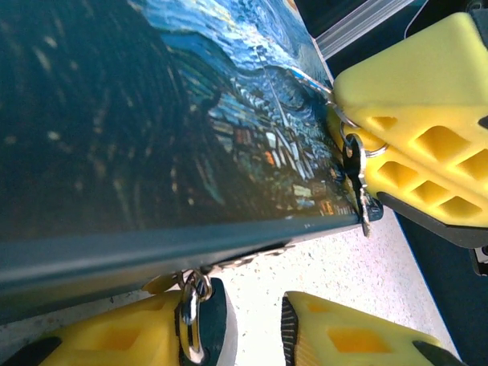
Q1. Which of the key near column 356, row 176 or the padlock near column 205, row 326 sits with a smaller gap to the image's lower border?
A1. the padlock

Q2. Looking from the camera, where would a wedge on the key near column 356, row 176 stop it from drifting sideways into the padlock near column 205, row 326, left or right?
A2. left

